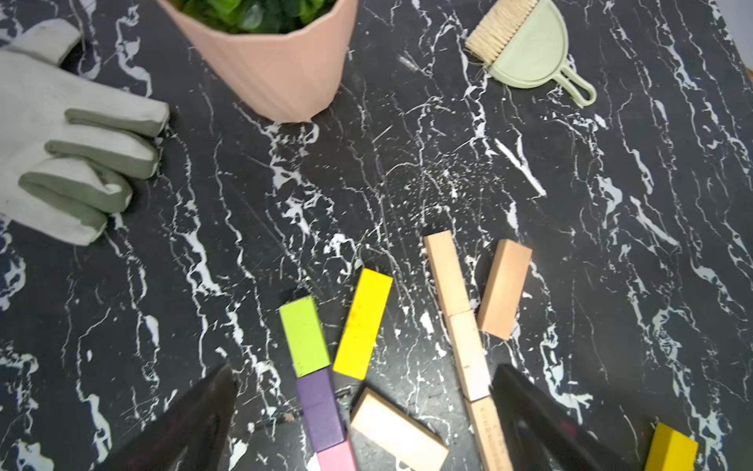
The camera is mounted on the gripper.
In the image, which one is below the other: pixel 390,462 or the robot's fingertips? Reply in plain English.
In the image, pixel 390,462 is below the robot's fingertips.
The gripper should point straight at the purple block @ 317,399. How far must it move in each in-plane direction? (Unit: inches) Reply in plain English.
Slide 1.8 inches to the left and 5.5 inches down.
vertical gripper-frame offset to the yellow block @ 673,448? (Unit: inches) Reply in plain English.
Moving 8.2 inches down aligns it.
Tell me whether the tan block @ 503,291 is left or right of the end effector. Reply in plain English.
Right, as far as I can tell.
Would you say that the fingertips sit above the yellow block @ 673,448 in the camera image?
Yes.
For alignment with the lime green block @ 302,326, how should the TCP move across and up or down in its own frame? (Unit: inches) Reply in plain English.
To center the lime green block @ 302,326 on the tool axis, the gripper moves 2.4 inches to the left and 3.6 inches down.
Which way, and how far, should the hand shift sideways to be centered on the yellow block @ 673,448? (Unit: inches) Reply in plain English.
11.8 inches to the right.
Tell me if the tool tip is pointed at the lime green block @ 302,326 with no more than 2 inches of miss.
No
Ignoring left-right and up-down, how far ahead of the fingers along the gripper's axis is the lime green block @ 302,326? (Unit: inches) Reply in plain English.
Looks like 4.5 inches.
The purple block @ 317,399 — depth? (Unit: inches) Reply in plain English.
The purple block @ 317,399 sits about 9.1 inches away.
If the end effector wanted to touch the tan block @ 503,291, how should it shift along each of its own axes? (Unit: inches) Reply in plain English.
Using the gripper's own axes, the move from the fingertips to the tan block @ 503,291 is 5.3 inches to the right, 3.2 inches down and 5.7 inches forward.
